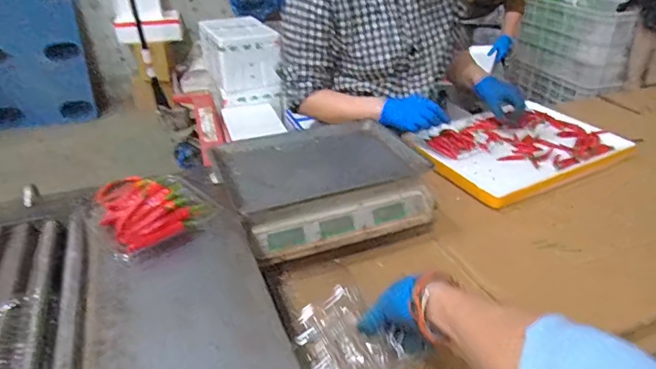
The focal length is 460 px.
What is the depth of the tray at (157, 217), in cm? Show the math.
Edge pixels: (108, 243), (215, 200)
Real span ~ 13.8 cm
Apparent span = sqrt((215 - 108)**2 + (243 - 200)**2) = 115 px
Depth = focal length * real span / apparent span = 460 * 13.8 / 115 = 55.2 cm
